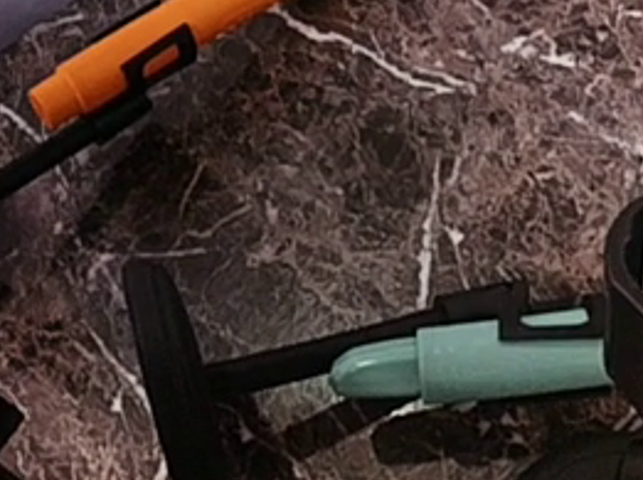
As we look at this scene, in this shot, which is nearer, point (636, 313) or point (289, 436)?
point (636, 313)

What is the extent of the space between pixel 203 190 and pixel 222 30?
3.76 inches

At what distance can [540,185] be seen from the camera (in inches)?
16.30

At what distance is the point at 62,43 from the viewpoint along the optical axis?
1.869 feet

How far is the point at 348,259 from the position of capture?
1.385 feet

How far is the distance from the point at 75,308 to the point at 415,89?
0.737ft

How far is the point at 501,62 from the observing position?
0.46 metres

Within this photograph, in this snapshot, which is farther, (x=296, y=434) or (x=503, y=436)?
(x=296, y=434)

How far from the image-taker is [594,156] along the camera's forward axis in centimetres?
41.5

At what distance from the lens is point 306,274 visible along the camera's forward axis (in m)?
0.42

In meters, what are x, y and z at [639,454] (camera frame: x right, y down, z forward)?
(0.074, 0.052, 0.186)

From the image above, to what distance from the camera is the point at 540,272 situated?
392mm

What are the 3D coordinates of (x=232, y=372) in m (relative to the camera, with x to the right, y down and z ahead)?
(-0.037, 0.056, 0.351)

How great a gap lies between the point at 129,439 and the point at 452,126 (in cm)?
23.3

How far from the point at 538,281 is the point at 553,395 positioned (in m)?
0.06

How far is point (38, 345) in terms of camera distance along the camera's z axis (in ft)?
1.45

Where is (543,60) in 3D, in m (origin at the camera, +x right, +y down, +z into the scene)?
(0.124, -0.099, 0.453)

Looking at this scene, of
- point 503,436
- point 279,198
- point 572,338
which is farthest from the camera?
point 279,198

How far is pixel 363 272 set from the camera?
0.42 m

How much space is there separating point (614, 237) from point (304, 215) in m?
0.27

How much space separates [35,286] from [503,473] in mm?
275

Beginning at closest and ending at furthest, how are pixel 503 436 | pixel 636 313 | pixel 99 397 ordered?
pixel 636 313 → pixel 503 436 → pixel 99 397

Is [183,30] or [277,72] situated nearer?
[183,30]
